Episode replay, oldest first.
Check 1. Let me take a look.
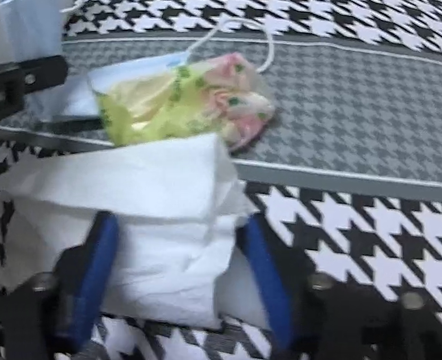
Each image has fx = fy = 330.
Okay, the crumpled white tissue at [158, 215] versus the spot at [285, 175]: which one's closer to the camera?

The crumpled white tissue at [158, 215].

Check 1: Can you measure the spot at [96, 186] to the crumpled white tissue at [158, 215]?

~31 millimeters.

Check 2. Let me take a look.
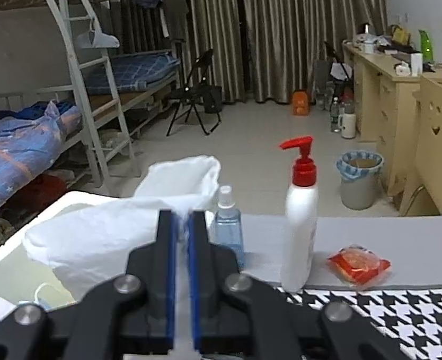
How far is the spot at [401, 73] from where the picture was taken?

~1512 millimeters.

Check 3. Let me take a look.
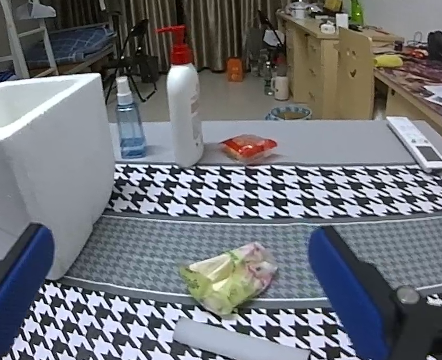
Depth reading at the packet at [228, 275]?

~264 millimeters.

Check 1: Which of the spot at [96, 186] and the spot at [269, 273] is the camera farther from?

The spot at [96, 186].

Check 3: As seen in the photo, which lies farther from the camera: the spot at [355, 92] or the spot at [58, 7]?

The spot at [58, 7].

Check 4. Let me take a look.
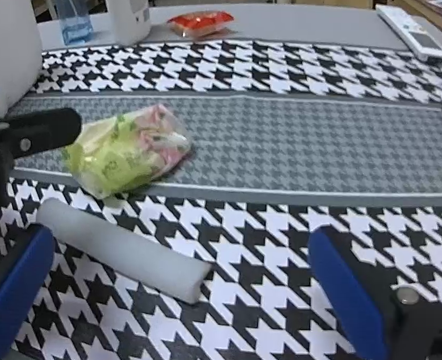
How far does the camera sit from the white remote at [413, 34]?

~333 millimeters.

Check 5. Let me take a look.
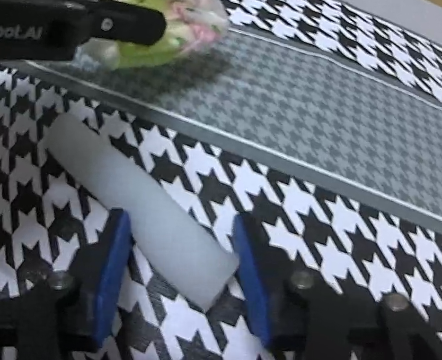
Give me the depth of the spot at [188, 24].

~159 millimeters.

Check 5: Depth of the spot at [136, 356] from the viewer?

~102 millimeters.

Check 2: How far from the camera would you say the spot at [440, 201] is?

~985 millimeters.

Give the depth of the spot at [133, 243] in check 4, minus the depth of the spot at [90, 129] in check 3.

-174 millimeters.

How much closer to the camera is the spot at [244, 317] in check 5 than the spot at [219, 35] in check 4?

261 millimeters.

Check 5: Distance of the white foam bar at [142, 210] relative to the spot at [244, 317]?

~57 millimeters.

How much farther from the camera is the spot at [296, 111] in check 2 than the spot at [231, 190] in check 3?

2900 millimeters.

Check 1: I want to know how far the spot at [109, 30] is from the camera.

~247 millimeters.

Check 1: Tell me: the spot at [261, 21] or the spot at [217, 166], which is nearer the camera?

The spot at [217, 166].

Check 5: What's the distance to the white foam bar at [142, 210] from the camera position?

~125 millimeters.

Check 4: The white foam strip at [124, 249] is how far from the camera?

~159 millimeters.

